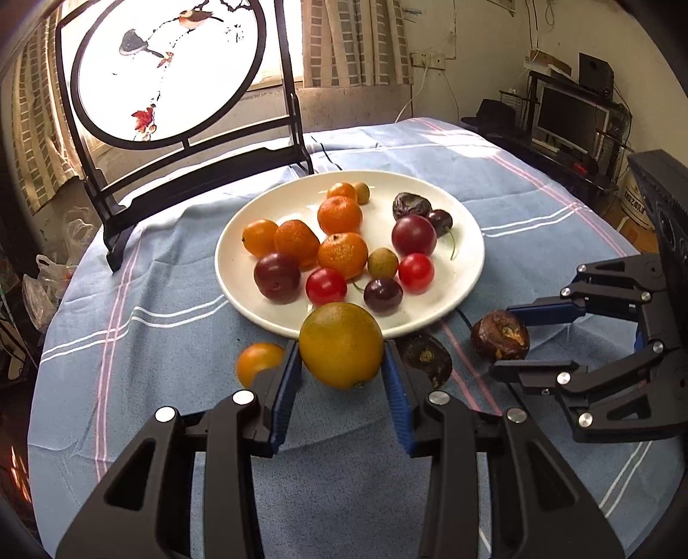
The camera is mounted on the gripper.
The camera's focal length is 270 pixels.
### For the log: distance between the surface at x=414, y=164 and the surface at x=380, y=294, in cm? Answer in JSON.
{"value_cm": 32.9}

### Are the camera and the surface at x=268, y=123 separated by more than 80cm? Answer in JSON.
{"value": false}

### How much further from the camera does the surface at x=414, y=164 appear to be than the surface at x=380, y=294, in cm? Answer in JSON.
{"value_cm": 23.0}

### How far into the scene is the surface at x=506, y=380, counting from the camera, in cm? Answer in JSON.
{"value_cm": 12.7}

### As seen in the photo, which lies farther from the camera: the surface at x=360, y=241 or the surface at x=313, y=223? Answer in JSON.
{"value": "surface at x=313, y=223"}

### What's the range from the camera to the surface at x=300, y=402, in cm? Answer in JSON.
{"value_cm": 16.4}

### Can you measure the surface at x=360, y=241 to the surface at x=268, y=123, in cm? Answer in JSON.
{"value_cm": 26.5}

